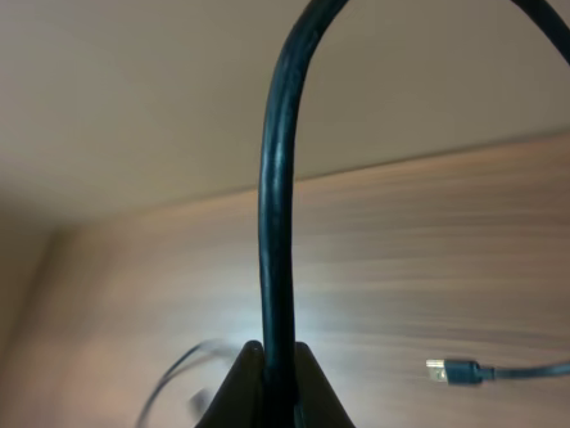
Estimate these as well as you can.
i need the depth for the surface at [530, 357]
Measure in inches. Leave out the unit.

15.7

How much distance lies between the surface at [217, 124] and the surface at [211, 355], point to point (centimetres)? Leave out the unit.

33.4

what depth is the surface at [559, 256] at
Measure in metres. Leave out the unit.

0.421

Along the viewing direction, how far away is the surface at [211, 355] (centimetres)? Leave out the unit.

60.8

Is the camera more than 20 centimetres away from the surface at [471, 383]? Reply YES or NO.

YES

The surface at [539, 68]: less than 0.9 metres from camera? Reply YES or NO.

YES

